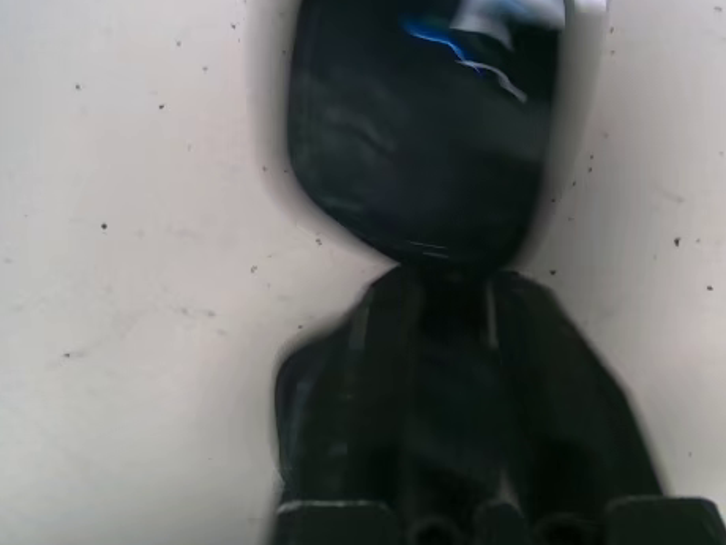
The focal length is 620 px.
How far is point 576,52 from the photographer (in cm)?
11.7

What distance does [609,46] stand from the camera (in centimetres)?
11.7

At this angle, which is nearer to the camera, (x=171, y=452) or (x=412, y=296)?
(x=412, y=296)

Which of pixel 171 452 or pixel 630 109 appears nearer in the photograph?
pixel 630 109

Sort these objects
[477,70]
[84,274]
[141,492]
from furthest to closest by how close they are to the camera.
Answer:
[141,492] > [84,274] > [477,70]

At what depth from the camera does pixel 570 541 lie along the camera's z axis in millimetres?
65

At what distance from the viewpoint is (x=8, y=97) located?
0.391 feet

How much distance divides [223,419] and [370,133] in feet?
0.263

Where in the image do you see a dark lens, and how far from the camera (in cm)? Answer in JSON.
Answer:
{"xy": [414, 98], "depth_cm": 10.7}

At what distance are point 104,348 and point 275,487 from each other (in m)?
0.055

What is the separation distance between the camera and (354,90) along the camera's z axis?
10.8 cm

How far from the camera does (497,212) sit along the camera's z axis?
11.6 cm

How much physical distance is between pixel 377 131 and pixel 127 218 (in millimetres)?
57

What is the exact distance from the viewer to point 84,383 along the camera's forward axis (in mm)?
146

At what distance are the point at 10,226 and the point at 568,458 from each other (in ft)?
0.381

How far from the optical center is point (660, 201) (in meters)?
0.130

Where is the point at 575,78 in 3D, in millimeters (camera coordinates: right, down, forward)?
(42, -38, 119)

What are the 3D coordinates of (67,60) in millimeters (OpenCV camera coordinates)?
(-56, -40, 116)
